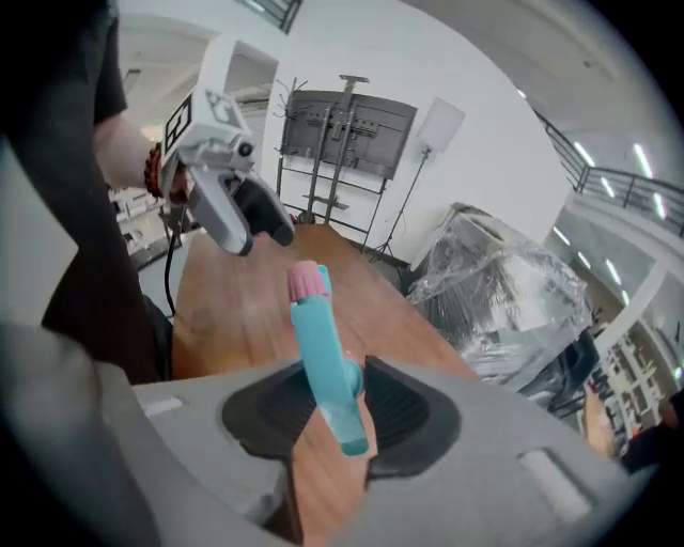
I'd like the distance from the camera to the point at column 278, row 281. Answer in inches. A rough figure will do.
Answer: 16 inches
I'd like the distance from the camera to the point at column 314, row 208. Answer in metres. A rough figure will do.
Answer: 1.65 metres
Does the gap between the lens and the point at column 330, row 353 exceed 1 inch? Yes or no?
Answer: yes
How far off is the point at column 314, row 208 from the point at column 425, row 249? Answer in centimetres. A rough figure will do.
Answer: 121 centimetres
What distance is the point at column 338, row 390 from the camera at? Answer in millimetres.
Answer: 63 millimetres
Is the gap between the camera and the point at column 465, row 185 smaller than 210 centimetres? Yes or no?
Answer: yes
